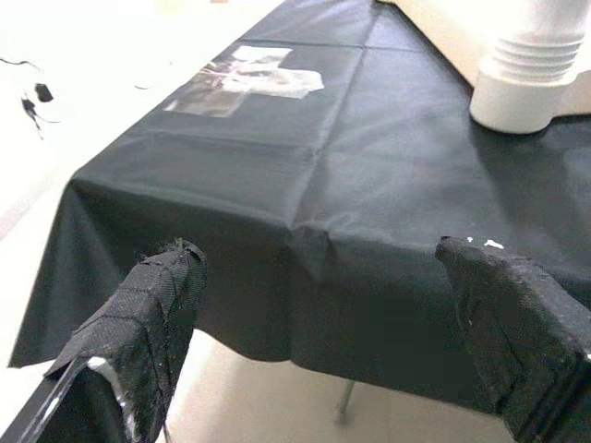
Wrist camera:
* **depth of the spot at (211, 236):** 245 millimetres.
* **nearer the camera, the spot at (517, 403) or the spot at (270, 308):** The spot at (517, 403).
* **dist the spot at (342, 337) to the spot at (107, 418):** 200 millimetres.
* **the spot at (342, 413) minus the spot at (342, 337) depth:** 529 millimetres.
* **the spot at (292, 335) z-depth:** 264 millimetres.
* **true distance the spot at (292, 335) to the spot at (342, 413):** 608 millimetres.
* **the spot at (107, 418) z-depth:** 60 millimetres.
